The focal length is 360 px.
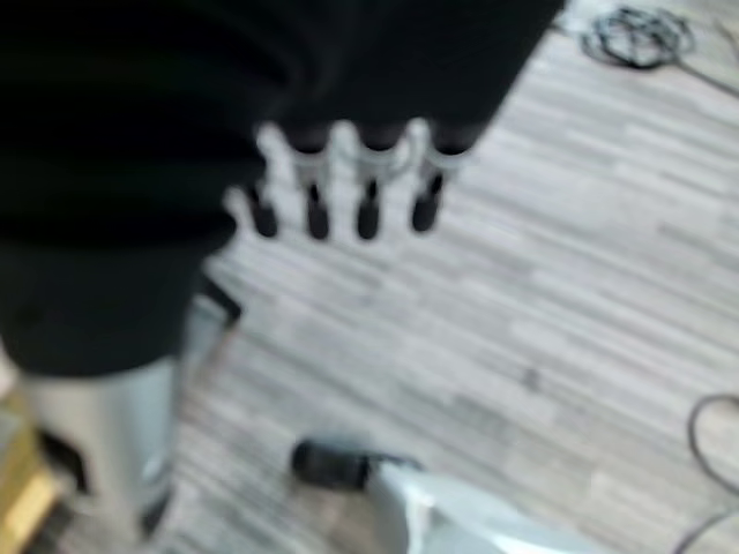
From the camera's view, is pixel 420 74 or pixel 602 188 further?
pixel 602 188

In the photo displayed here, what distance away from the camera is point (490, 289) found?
2.151 feet

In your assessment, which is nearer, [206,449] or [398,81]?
[398,81]

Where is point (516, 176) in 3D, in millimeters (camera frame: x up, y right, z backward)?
(245, 340, -754)

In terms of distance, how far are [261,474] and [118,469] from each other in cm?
50.3

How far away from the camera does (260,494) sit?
1.787 feet

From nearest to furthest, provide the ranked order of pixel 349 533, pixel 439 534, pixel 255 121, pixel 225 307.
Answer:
pixel 255 121
pixel 439 534
pixel 349 533
pixel 225 307

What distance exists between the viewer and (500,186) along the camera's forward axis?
0.75 metres

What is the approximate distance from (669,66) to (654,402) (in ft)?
2.71

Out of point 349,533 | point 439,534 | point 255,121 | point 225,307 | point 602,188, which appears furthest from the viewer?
point 602,188

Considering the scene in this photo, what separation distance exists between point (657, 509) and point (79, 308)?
0.71 meters

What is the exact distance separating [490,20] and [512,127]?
86.7 centimetres

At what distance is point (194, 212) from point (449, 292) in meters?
0.62

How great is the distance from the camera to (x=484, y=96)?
8.9cm

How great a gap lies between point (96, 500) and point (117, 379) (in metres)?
0.06

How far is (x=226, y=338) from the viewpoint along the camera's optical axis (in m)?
0.65

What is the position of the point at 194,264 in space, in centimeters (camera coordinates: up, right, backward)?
(0.6, -3.2, -7.5)

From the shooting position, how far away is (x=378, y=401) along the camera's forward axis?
1.925ft

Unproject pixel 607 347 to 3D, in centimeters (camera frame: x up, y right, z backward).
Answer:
(-8.7, 42.0, -60.0)

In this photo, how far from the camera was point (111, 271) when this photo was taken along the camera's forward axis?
0.221ft

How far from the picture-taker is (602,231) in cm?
69.0

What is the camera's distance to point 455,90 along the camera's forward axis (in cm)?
8.6

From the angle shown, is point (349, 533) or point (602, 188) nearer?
point (349, 533)
